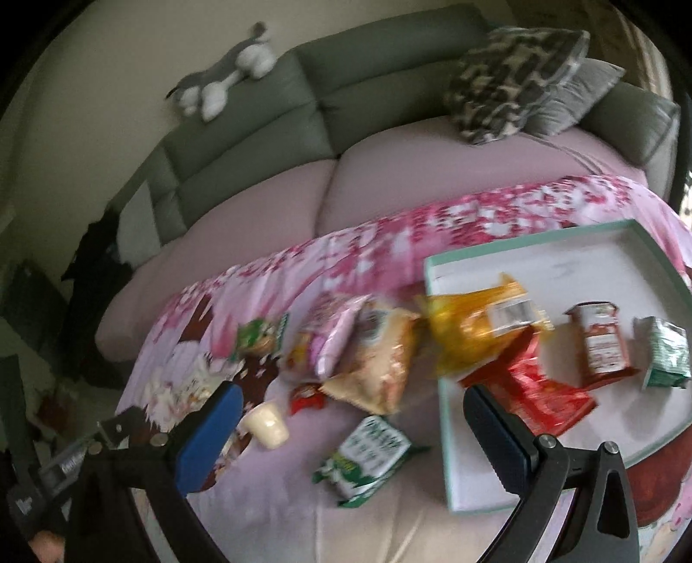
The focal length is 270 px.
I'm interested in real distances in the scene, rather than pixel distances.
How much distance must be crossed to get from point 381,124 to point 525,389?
0.91m

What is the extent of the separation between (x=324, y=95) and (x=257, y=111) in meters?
0.27

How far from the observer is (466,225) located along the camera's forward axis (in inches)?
12.32

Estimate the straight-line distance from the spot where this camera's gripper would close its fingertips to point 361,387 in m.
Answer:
0.08

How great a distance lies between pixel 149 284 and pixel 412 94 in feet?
3.80

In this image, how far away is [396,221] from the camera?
37.4 centimetres

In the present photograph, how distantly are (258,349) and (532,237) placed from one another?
0.33 meters

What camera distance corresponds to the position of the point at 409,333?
22.5 cm

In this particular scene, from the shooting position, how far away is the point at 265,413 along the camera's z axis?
22.4 cm

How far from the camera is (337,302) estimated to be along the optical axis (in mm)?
267

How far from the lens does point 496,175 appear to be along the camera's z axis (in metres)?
0.36

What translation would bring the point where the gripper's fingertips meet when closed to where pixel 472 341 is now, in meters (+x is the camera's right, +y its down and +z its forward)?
(0.082, -0.012, 0.040)

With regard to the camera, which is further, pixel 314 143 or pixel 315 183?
pixel 314 143

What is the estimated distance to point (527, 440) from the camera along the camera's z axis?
2.46 inches

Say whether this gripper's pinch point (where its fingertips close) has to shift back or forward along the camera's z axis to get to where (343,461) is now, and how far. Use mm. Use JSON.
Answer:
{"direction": "forward", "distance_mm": 45}

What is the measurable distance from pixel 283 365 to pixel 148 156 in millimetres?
1455

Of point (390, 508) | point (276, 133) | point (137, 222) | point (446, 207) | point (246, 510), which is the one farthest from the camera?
point (137, 222)

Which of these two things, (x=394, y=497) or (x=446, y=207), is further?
(x=446, y=207)

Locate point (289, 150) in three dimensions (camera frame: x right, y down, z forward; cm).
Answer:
(-23.2, -58.1, 85.4)

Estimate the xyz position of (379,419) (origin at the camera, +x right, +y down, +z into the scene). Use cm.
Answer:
(2.2, 8.7, 18.9)

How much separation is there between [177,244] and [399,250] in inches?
37.53

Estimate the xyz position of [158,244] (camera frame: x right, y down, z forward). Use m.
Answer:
(-0.953, -0.304, 1.039)

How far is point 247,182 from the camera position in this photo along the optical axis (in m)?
0.92

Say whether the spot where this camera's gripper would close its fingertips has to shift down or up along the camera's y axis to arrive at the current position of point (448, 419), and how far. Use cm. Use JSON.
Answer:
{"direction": "down", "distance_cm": 4.4}

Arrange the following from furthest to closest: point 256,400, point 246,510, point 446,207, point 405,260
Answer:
point 446,207, point 405,260, point 256,400, point 246,510

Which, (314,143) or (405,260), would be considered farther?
(314,143)

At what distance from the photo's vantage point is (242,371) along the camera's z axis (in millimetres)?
306
